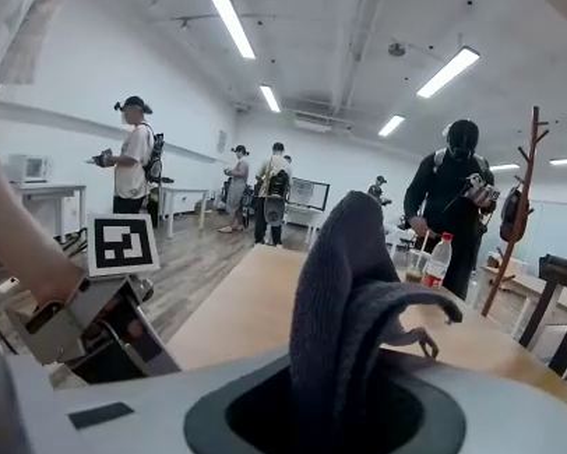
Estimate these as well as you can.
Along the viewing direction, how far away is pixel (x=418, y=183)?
The camera is 1.20 m from pixel (x=418, y=183).
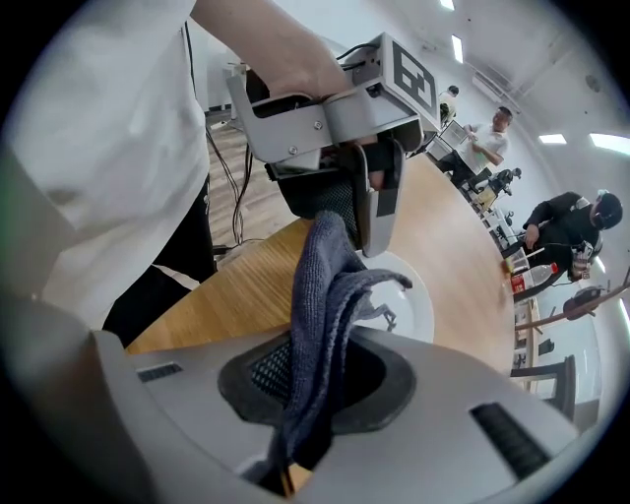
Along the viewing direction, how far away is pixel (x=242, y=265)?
The camera is 0.13 m from pixel (x=242, y=265).
